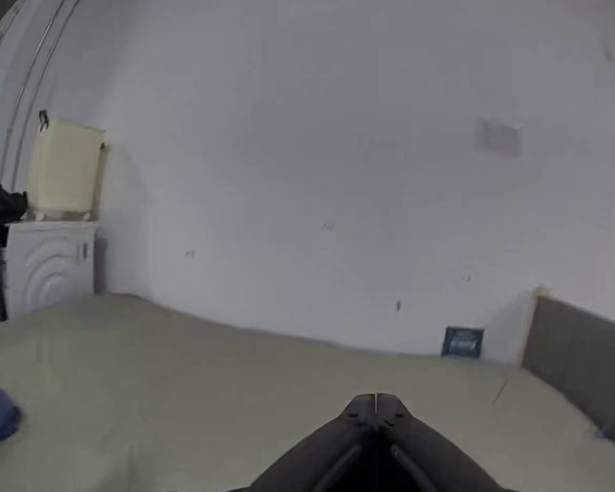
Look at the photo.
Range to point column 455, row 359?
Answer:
Around 104.9 centimetres.
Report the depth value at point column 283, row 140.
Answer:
Around 128.5 centimetres.
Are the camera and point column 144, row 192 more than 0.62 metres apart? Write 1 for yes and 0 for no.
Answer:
1
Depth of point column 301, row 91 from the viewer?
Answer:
Around 126.7 centimetres.
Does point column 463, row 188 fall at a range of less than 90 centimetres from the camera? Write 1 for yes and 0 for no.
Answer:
0
